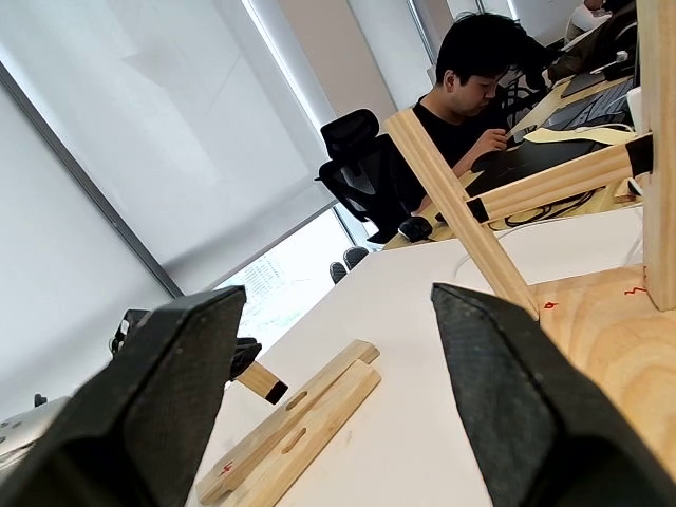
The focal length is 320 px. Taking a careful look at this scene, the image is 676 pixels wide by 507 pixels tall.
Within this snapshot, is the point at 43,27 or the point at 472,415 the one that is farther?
the point at 43,27

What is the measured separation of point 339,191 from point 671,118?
50.55 inches

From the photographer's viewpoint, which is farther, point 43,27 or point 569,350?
point 43,27

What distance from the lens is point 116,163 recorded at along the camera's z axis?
1.219m

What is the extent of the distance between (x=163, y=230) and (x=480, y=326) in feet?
4.747

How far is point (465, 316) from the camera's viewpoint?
79 mm

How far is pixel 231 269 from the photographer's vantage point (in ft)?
4.817

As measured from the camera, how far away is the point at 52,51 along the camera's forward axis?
111.4 cm

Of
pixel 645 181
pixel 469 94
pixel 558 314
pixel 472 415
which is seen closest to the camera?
pixel 472 415

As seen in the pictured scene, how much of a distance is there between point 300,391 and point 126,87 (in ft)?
4.778

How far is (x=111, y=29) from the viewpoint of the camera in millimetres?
1232

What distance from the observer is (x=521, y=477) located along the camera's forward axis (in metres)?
0.060

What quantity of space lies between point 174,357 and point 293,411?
0.324 meters

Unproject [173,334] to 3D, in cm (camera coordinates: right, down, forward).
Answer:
(-3.3, 1.3, 6.6)

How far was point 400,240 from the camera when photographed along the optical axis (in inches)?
29.32

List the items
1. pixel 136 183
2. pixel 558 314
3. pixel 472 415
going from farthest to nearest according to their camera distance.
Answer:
pixel 136 183 → pixel 558 314 → pixel 472 415

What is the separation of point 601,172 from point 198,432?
0.919 ft

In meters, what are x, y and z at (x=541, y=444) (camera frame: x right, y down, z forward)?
(0.034, 0.029, 0.054)

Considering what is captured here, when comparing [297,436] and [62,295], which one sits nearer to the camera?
[297,436]

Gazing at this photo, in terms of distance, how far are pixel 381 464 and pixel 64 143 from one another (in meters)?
1.455

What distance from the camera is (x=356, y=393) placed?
0.346 metres

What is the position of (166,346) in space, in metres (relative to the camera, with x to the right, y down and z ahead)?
(-0.034, 0.015, 0.063)

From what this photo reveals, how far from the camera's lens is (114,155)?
121.6 cm
